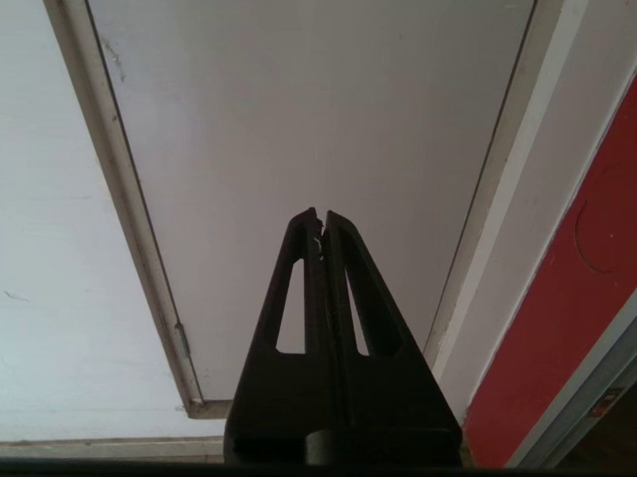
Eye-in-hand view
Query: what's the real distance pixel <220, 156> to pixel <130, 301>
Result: 31.6 cm
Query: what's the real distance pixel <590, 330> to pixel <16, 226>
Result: 81.7 cm
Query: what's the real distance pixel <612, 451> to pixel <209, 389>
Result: 77.7 cm
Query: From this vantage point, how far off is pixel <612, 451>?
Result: 78.0 cm
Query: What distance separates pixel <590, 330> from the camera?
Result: 60.4 cm
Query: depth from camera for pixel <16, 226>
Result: 59.0 cm
